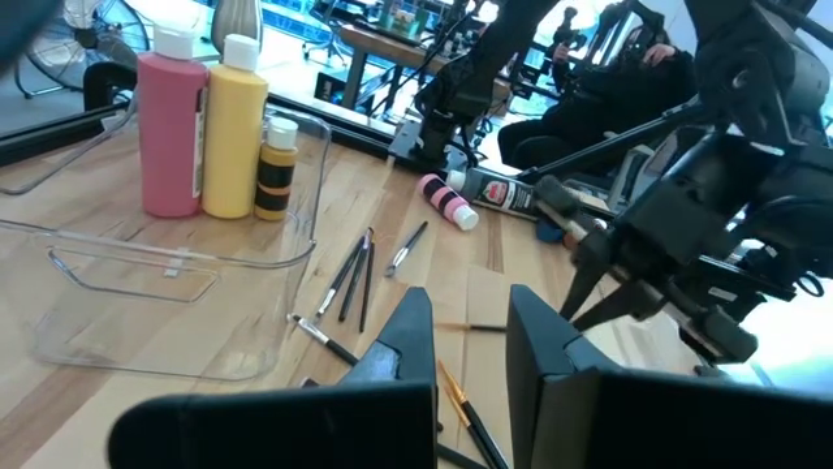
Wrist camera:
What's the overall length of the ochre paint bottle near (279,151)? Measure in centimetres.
It comes to about 10.2 cm.

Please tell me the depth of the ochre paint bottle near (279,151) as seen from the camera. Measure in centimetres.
Depth: 40.0 cm.

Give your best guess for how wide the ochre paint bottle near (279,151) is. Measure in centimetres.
Roughly 3.0 cm.

